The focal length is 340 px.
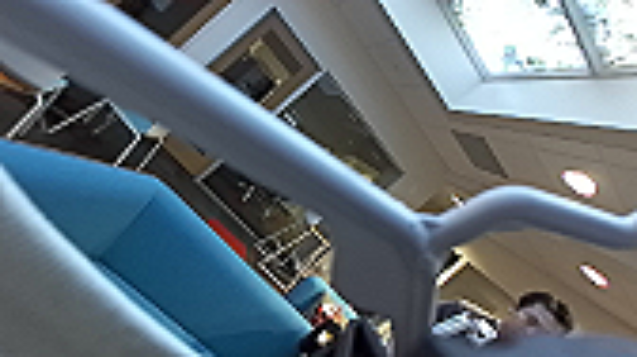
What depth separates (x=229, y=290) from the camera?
137.5cm

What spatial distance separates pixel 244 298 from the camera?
139.0 cm

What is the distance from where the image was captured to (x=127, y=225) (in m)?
1.277

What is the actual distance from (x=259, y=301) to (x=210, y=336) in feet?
0.781

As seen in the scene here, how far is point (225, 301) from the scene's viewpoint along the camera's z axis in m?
1.378

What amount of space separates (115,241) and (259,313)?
24.53 inches

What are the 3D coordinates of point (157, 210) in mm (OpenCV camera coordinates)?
(-595, 87, 1290)

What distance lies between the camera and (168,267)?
4.318 feet

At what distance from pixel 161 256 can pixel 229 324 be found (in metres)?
0.392

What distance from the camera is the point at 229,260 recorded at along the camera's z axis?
1.375 metres

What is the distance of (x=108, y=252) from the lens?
1261mm

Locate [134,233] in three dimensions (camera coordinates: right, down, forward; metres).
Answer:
(-0.674, 0.171, 1.275)

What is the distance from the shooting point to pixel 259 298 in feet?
4.627

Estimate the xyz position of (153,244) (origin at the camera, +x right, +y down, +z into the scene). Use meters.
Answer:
(-0.612, 0.217, 1.294)

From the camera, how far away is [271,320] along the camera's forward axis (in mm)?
1415
